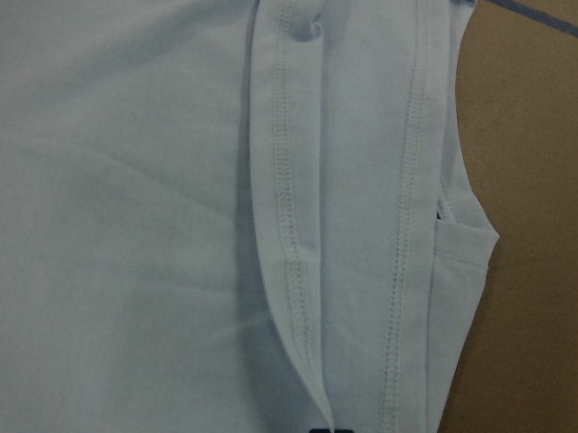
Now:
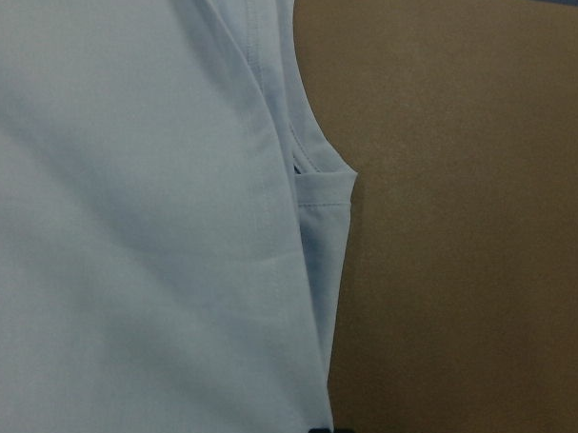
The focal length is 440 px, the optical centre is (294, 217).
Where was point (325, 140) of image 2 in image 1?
[472, 191]
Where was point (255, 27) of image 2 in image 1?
[423, 50]
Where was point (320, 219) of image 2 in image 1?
[454, 275]
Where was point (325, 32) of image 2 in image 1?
[491, 76]
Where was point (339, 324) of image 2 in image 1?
[454, 394]
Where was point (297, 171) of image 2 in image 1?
[438, 216]
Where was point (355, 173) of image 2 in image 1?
[497, 236]
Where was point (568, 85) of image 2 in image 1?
out of view
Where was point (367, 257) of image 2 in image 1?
[494, 330]
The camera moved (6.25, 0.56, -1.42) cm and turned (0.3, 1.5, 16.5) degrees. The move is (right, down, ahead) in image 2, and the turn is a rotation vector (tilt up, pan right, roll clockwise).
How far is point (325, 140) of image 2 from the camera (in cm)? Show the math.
In image 1: (472, 191)
Lens distortion: small
Corrected for the turn = (472, 191) rotated by (-0.3, -1.5, -16.5) degrees = (445, 146)
Parallax in x = 445 - 325 = 120 px
Pixels from centre = 445 - 294 = 151 px
Depth = (focal length · move right - pixels from centre · move ahead) / parallax = (440 · 6.25 - 151 · (-1.42)) / 120 = (2750 - (-214.42)) / 120 = 2964.42 / 120 = 24.7 cm
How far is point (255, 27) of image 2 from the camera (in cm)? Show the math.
In image 1: (423, 50)
Lens distortion: small
Corrected for the turn = (423, 50) rotated by (-0.3, -1.5, -16.5) degrees = (359, 26)
Parallax in x = 359 - 255 = 104 px
Pixels from centre = 359 - 294 = 65 px
Depth = (focal length · move right - pixels from centre · move ahead) / parallax = (440 · 6.25 - 65 · (-1.42)) / 104 = (2750 - (-92.3)) / 104 = 2842.3 / 104 = 27.3 cm
